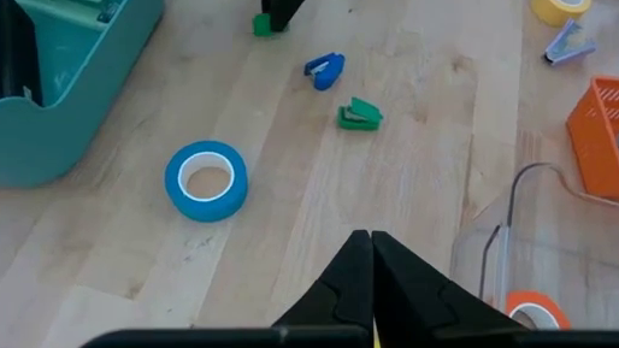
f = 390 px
pixel [255, 128] depth (cm) = 36
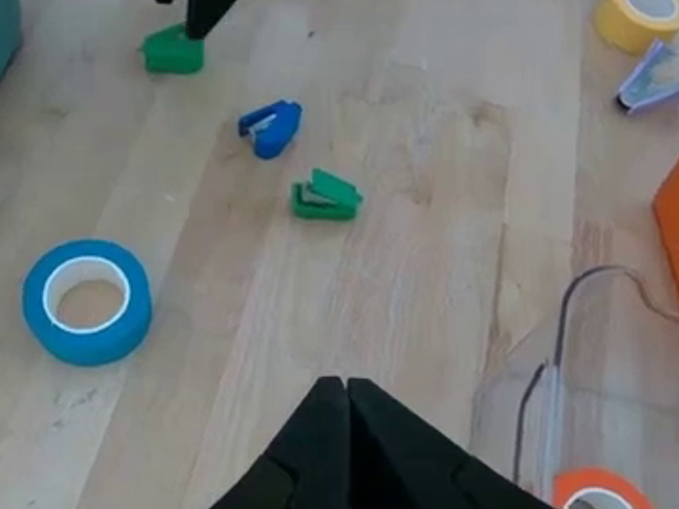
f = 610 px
pixel [195, 214] depth (cm) = 36
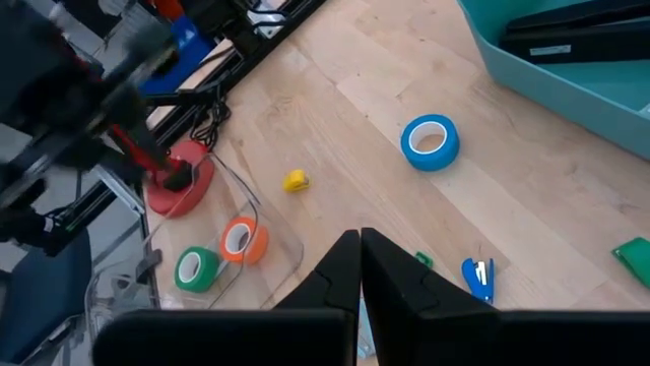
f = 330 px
pixel [238, 173] depth (cm) = 54
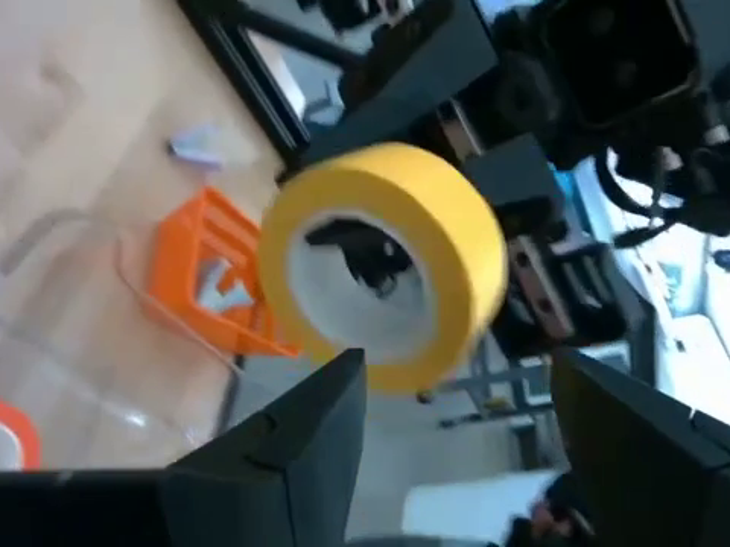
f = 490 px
pixel [193, 369] depth (cm) = 44
